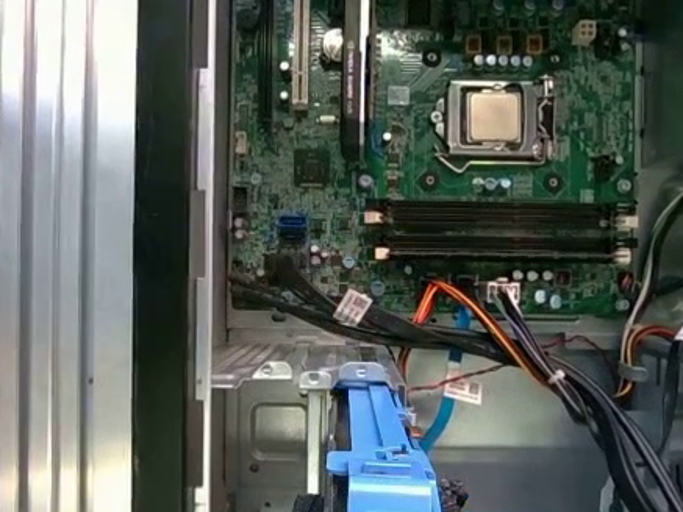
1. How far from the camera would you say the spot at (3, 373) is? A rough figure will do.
approx. 15 in
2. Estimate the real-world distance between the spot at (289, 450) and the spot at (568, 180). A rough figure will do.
approx. 9 in
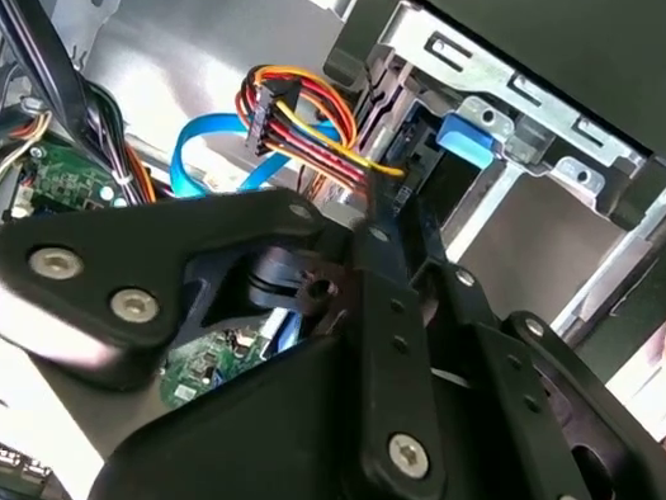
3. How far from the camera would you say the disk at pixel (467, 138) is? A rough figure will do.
approx. 6 in
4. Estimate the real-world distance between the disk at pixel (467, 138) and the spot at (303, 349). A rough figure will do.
approx. 3 in
